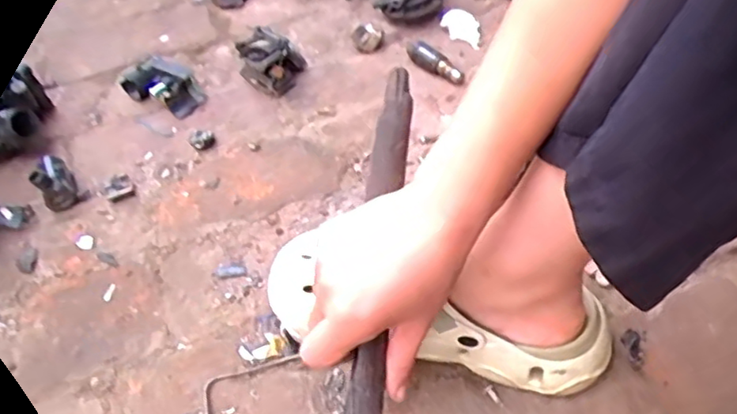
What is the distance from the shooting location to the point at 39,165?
2.172 feet

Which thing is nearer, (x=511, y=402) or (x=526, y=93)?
(x=526, y=93)

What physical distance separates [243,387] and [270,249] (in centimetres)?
14.2

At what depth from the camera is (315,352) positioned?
0.375 metres

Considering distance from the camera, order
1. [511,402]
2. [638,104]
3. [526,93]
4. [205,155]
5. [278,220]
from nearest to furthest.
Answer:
[638,104] → [526,93] → [511,402] → [278,220] → [205,155]

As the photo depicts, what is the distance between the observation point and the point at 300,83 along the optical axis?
745mm

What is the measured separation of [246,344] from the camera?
1.738 ft

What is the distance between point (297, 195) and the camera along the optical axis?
0.631m

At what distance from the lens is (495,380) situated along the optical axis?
485 millimetres

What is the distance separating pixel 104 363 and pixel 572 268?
38.0 cm

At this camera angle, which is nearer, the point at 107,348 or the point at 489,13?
the point at 107,348

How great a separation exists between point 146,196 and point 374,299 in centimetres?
39.2

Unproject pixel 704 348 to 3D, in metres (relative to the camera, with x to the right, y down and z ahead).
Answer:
(0.264, 0.111, 0.498)

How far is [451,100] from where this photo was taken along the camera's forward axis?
2.365 feet

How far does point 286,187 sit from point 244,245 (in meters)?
0.075

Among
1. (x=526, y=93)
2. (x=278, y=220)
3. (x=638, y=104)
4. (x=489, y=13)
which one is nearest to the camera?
(x=638, y=104)

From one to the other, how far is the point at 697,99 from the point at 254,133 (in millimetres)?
521

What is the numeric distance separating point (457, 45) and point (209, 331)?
47.2cm

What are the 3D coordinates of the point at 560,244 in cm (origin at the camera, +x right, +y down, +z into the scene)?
(11.9, 2.3, 39.2)

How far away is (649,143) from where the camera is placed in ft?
0.864

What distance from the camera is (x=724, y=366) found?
0.487 metres

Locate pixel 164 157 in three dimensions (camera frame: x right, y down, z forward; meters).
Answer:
(-0.224, -0.054, 0.697)

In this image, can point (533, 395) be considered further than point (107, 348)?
No
